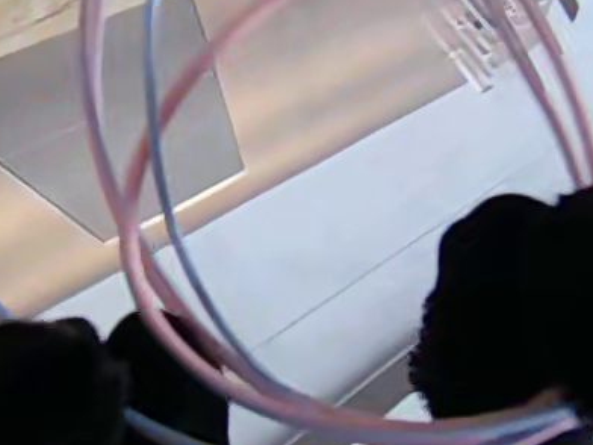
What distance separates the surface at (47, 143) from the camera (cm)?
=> about 48.9 cm
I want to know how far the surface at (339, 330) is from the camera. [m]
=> about 0.553 m
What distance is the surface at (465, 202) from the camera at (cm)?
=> about 65.7 cm
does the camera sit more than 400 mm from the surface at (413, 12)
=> yes
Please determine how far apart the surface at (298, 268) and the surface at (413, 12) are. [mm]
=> about 268 mm
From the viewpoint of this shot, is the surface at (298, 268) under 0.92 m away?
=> yes
